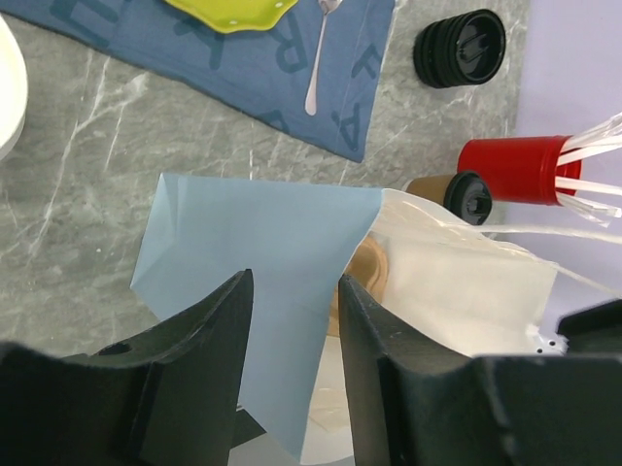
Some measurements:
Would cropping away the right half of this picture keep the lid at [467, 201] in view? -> No.
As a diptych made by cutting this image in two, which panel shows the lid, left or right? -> Right.
